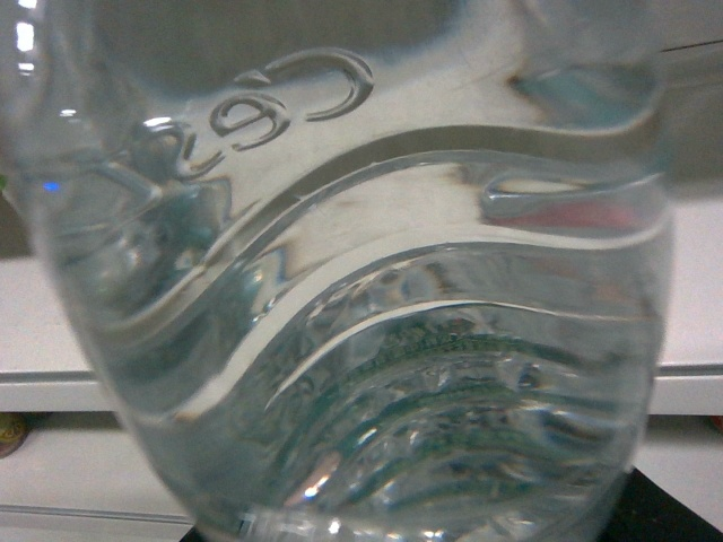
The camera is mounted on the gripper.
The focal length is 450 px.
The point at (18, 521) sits 58 cm from the camera.
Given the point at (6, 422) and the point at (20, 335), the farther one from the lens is the point at (6, 422).
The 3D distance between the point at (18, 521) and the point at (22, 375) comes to 39 cm.
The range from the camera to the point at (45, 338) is 36 cm.
